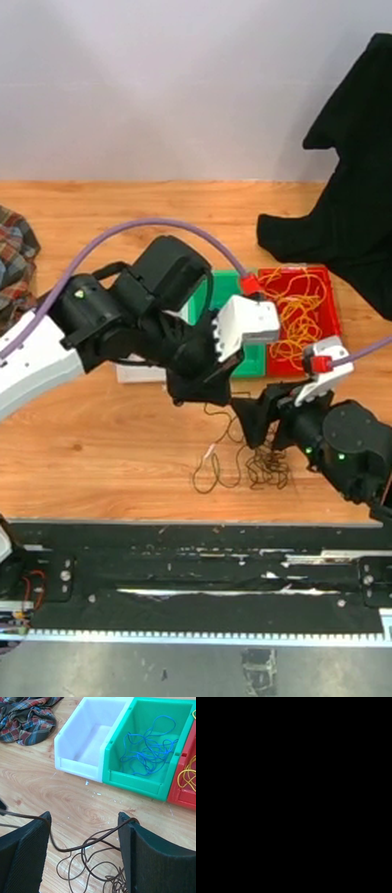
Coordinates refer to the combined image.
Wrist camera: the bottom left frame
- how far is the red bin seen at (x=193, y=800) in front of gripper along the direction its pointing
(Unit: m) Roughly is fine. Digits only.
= 0.08
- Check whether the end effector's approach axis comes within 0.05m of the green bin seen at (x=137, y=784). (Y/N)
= N
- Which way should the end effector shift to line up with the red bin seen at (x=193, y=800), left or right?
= right
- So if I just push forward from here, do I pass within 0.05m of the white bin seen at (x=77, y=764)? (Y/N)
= N
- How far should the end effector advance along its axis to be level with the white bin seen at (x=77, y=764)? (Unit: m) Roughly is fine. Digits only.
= 0.20
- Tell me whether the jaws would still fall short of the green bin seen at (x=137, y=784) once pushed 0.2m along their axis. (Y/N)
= N
